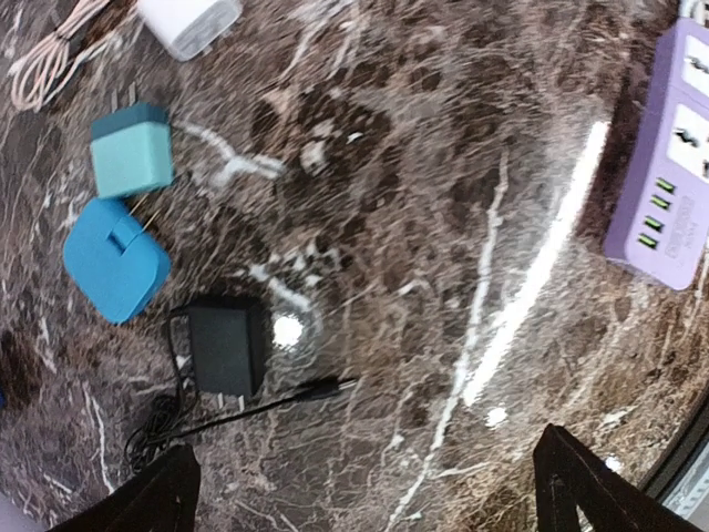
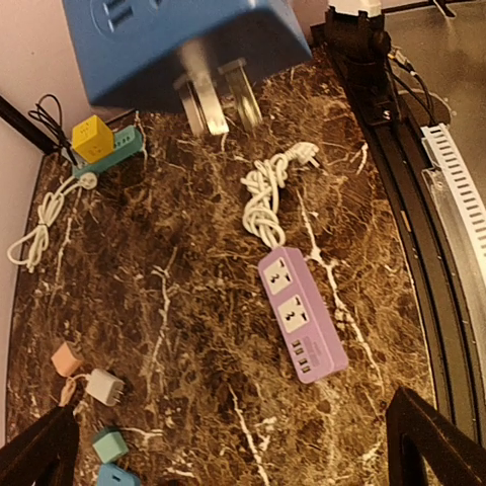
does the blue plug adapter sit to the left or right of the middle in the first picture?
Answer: left
